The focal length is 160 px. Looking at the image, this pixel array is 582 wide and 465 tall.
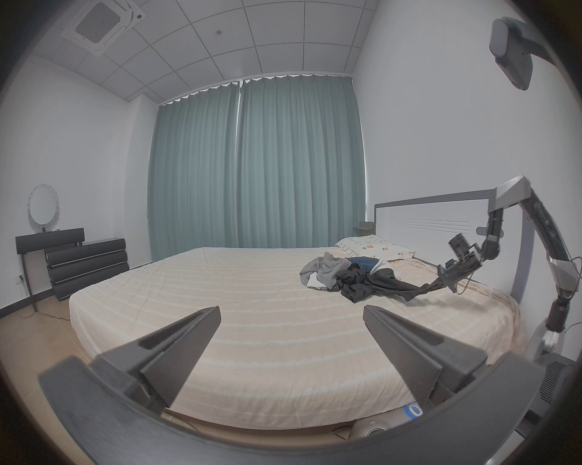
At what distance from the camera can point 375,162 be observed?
1555 mm

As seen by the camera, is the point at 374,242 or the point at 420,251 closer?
the point at 420,251

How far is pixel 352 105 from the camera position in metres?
1.766

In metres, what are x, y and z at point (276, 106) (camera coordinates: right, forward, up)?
(-0.184, 1.816, 1.746)

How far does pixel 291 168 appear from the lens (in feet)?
6.233

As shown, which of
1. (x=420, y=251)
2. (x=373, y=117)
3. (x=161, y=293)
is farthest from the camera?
(x=373, y=117)

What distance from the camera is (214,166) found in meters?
1.939

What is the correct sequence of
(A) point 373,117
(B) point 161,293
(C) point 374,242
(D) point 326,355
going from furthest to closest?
1. (A) point 373,117
2. (C) point 374,242
3. (B) point 161,293
4. (D) point 326,355

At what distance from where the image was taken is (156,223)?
205.6cm

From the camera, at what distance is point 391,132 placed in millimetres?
1152

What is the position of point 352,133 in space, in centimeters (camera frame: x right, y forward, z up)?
(84.1, 182.0, 133.5)

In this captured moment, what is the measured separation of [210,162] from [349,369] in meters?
2.436

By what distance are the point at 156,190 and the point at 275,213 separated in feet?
6.569

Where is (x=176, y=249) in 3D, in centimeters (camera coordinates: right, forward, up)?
(-173.0, 207.9, -26.4)

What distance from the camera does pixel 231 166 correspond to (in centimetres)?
192.7

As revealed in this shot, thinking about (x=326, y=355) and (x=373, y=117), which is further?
(x=373, y=117)

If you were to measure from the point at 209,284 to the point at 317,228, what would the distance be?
58.26 inches

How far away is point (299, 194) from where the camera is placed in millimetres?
1929

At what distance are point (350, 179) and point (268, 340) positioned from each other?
1992 millimetres

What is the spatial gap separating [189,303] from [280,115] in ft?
7.527

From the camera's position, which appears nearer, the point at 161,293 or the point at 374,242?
the point at 161,293

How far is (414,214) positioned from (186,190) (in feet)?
8.733

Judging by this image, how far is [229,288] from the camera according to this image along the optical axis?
27.21 inches
